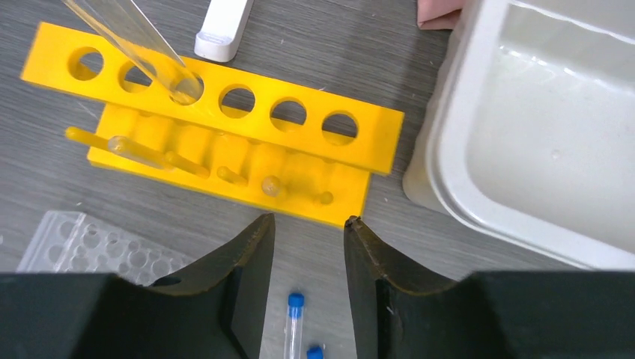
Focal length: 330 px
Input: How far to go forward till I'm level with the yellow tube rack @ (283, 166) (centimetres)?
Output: Approx. 9.9 centimeters.
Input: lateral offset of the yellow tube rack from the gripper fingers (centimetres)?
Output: About 2.1 centimeters left, I think.
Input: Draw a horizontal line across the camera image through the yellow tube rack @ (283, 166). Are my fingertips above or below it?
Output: In the camera image, the fingertips are below the yellow tube rack @ (283, 166).
